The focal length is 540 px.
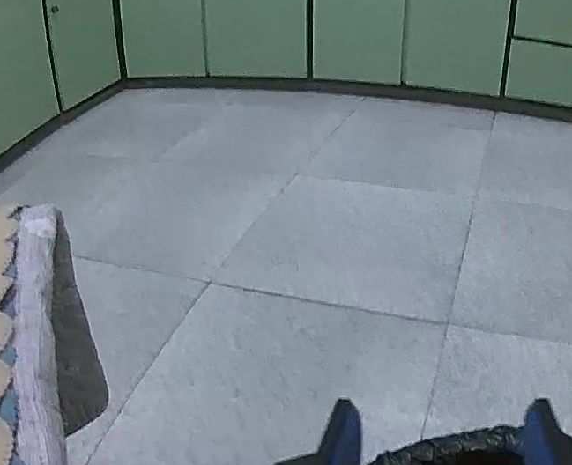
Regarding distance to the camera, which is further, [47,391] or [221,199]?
[221,199]

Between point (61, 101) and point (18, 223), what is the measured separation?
1.993 metres

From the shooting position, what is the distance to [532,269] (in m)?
1.045

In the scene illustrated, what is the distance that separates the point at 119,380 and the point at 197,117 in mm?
1259

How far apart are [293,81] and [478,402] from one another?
5.364 feet

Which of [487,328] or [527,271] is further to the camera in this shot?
[527,271]

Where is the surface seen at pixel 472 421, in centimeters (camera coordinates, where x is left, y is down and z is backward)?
(-27.4, 28.6, -74.8)

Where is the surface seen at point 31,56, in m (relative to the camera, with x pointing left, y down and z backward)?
(1.031, -0.678, -1.878)

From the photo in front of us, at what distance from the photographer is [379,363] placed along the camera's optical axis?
34.50 inches

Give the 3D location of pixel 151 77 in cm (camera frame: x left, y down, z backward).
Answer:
(64.9, -70.2, -239.2)

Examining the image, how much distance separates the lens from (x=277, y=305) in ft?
3.400

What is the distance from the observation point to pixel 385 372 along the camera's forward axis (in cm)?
85.7

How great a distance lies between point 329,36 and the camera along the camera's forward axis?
1.974 meters

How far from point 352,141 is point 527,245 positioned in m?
0.705

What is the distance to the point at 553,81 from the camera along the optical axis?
1.708 metres

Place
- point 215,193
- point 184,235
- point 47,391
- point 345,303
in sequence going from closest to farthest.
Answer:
point 47,391
point 345,303
point 184,235
point 215,193

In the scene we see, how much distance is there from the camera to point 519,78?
5.778 feet

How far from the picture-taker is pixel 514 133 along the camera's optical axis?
1.658 m

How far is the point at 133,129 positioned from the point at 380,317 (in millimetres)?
1342

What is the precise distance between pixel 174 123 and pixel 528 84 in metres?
1.283

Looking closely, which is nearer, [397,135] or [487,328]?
[487,328]

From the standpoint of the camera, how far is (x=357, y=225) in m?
1.250

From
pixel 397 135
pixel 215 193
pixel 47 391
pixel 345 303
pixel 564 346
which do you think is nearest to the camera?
pixel 47 391
